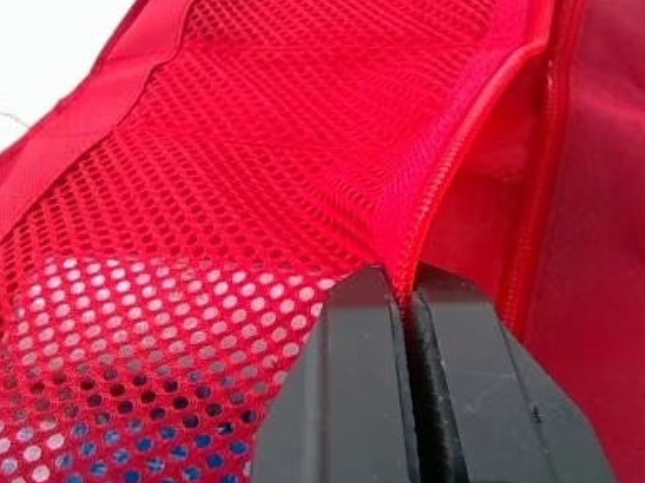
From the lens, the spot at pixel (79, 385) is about 11.1 centimeters away.
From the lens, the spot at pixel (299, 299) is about 11.6 centimeters away.
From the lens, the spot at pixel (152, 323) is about 11.7 centimeters away.
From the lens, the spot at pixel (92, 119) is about 17.0 centimeters away.
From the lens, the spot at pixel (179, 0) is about 19.9 centimeters away.
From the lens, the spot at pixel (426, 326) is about 7.3 centimeters away.
